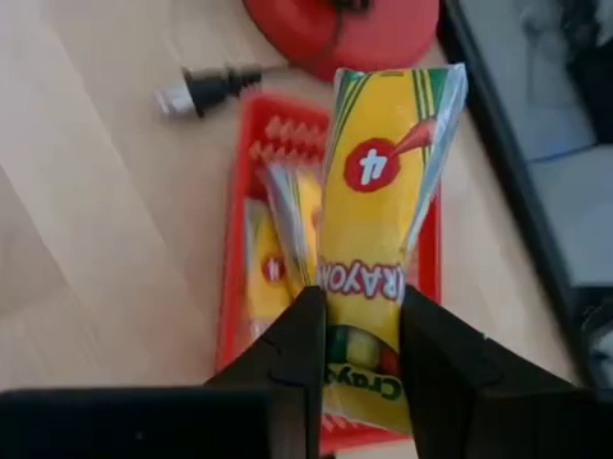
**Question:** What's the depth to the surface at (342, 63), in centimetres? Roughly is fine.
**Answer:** 24cm

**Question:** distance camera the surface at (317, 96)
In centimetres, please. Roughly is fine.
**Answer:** 26cm

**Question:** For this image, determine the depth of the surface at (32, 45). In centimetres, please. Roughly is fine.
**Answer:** 19cm

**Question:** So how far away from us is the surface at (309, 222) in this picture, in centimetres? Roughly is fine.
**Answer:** 19cm

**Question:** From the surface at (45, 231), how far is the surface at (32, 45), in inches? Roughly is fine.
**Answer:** 3in

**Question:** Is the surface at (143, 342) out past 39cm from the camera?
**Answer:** no

